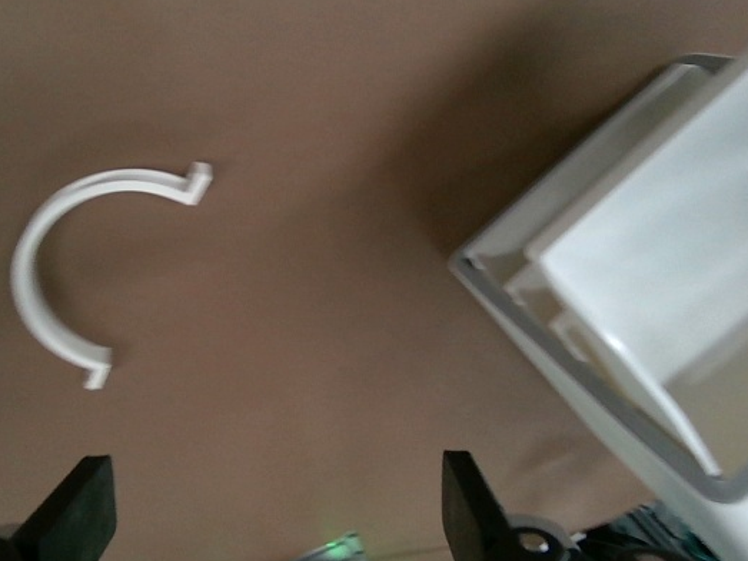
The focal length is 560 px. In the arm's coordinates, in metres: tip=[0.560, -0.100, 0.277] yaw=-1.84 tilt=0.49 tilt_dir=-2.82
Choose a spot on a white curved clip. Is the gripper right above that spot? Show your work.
White curved clip: at (183, 189)
Where the gripper would land: (190, 170)
Offset right in the image ~ -0.007 m
Offset up in the image ~ -0.011 m
Image right, in the arm's axes = (cos(yaw), sin(yaw)) = (cos(-1.84), sin(-1.84)) = (-0.266, -0.964)
Image up, in the arm's axes = (-sin(yaw), cos(yaw)) = (0.964, -0.266)
Move = offset right * image right + offset up * image up = -0.007 * (-0.266, -0.964) + (-0.011) * (0.964, -0.266) = (-0.009, 0.010) m
Goal = tip + move = (0.560, -0.100) + (-0.009, 0.010) = (0.551, -0.090) m
Length of the move = sqrt((-0.009)**2 + 0.010**2) = 0.013 m
Lined up (within 0.02 m)? 0.013 < 0.02, so yes
